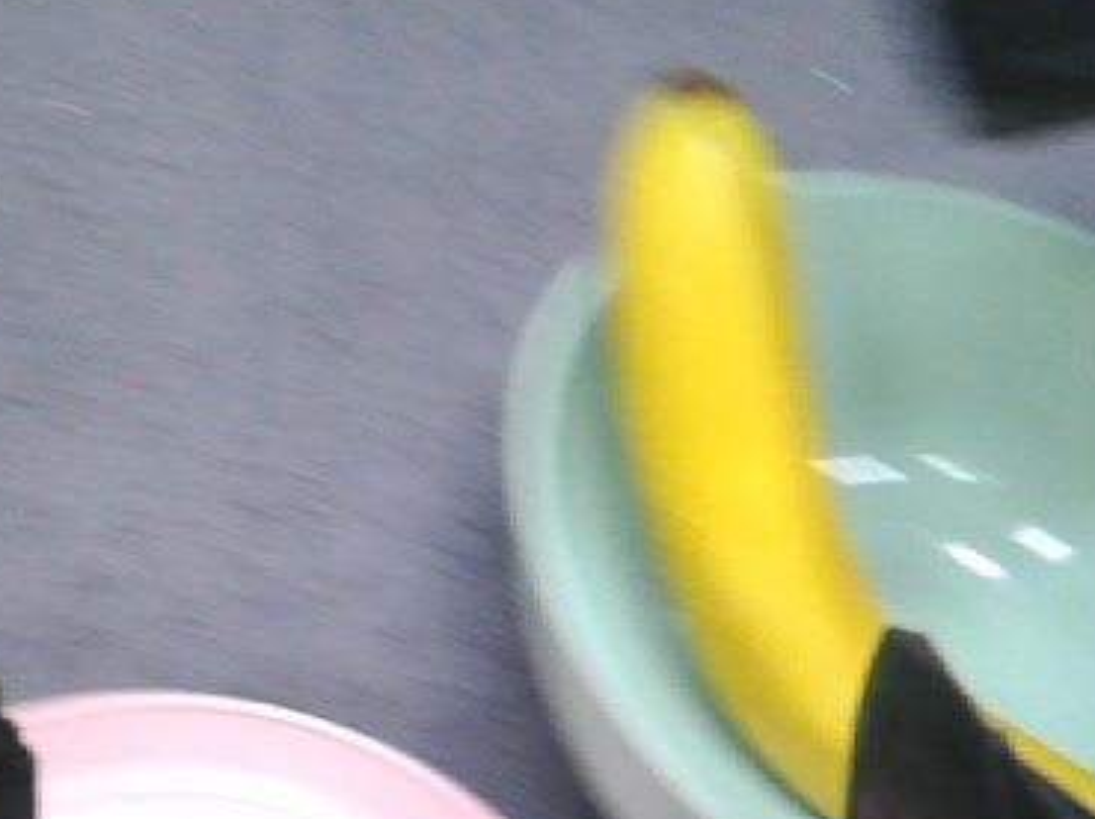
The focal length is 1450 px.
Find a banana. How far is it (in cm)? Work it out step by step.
Location: (719, 413)
Edge pixels: (632, 480), (817, 436)
Apparent size = sqrt((817 - 632)^2 + (480 - 436)^2) = 190 px
True size: about 3.9 cm
Depth = focal length * true size / apparent size = 1450 * 3.9 / 190 = 29.8 cm
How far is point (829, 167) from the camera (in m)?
0.51
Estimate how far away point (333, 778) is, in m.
0.30
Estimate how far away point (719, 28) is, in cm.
55.1
